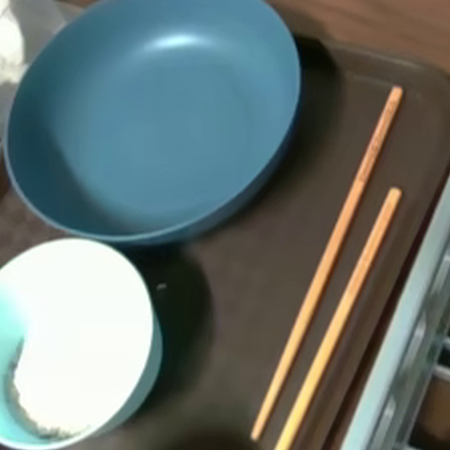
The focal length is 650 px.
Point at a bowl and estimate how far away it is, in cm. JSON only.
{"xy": [61, 320], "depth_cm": 40.8}
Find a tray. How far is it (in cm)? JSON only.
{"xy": [230, 278], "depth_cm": 40.5}
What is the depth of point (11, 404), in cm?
38.6
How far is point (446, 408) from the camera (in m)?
0.342
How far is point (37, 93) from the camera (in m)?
0.455
